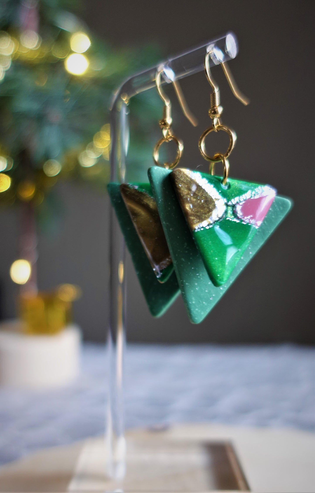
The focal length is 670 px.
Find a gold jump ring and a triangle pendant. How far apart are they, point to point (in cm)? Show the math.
Gold jump ring: at (229, 149), depth ≈ 15.8 cm
Triangle pendant: at (189, 252), depth ≈ 15.1 cm
Offset across the image ≈ 2.6 cm
Depth offset = 15.8 - 15.1 = 0.7 cm
Distance = √(offset across the image² + depth offset²) = √(2.6² + 0.7²) = 2.7 cm
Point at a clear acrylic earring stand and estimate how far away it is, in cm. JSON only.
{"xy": [116, 239], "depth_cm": 18.3}
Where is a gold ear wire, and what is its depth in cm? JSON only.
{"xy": [216, 89], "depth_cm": 15.8}
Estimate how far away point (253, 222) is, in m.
0.153
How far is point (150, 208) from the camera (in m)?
0.156
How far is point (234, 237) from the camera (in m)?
0.151
